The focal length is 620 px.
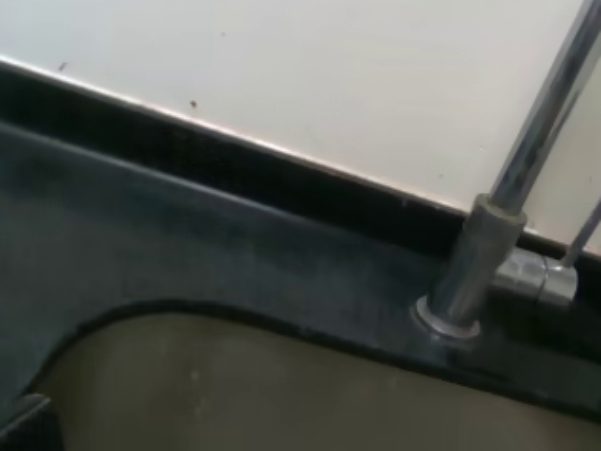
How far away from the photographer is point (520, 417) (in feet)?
1.283

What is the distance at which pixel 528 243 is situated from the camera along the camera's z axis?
0.486m

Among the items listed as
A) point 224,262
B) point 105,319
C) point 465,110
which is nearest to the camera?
point 105,319

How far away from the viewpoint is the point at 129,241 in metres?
0.406

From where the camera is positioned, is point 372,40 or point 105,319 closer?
point 105,319

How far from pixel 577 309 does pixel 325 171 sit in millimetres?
236

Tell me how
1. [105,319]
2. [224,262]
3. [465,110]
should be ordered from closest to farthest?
1. [105,319]
2. [224,262]
3. [465,110]

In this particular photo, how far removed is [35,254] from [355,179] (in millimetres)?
229

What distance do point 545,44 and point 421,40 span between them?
3.50 inches

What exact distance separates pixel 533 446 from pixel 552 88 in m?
0.232

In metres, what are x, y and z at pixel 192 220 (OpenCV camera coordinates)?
(-0.075, -0.003, 0.448)

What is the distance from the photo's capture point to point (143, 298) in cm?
36.4

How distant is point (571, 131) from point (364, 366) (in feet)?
0.793

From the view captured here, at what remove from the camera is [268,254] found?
43.6 centimetres

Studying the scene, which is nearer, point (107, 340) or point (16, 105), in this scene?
point (107, 340)

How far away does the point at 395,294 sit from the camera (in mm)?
437

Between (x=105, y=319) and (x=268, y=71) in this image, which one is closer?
(x=105, y=319)

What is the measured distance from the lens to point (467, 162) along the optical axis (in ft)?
1.556

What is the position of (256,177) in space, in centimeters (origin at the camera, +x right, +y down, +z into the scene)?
(-3.2, -3.7, 48.0)

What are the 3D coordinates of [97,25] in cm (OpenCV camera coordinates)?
(-14.2, -14.2, 45.7)

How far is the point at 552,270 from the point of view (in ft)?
1.331

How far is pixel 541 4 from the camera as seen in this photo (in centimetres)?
42.0

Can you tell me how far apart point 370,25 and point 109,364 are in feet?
0.921
